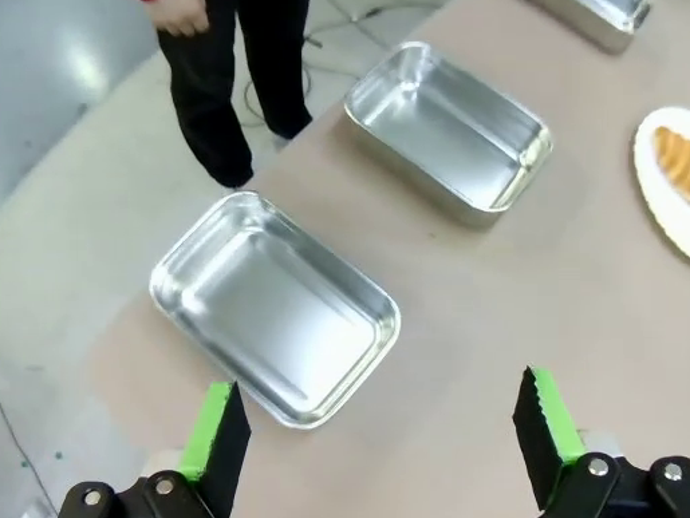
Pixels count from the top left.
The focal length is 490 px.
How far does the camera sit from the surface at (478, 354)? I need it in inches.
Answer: 16.4
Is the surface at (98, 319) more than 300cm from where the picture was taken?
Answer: No
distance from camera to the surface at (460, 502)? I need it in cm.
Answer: 37.1
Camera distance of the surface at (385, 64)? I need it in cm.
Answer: 46.0
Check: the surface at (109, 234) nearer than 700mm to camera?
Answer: No
